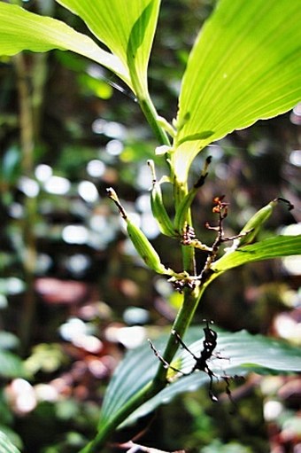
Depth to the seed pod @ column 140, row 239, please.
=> Approx. 25.4 centimetres.
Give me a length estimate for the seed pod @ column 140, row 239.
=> Approx. 3.4 centimetres.
